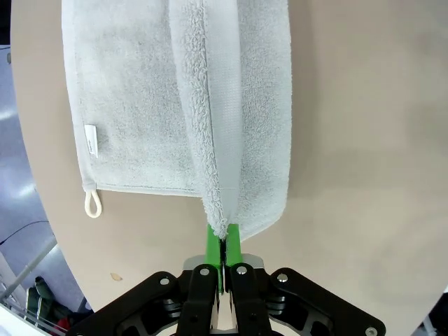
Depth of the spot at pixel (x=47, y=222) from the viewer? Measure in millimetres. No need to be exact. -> 1674 mm
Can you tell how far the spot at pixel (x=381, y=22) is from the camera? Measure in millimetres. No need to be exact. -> 149 mm
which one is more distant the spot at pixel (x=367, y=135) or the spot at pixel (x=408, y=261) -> the spot at pixel (x=408, y=261)
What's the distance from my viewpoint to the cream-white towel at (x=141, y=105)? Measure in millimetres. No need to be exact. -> 212 mm
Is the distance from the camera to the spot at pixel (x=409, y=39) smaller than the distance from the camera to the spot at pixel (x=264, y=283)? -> no
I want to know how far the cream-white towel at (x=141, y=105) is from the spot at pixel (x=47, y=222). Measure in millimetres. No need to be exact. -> 2038 mm
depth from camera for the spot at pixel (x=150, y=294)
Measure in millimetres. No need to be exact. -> 91 mm
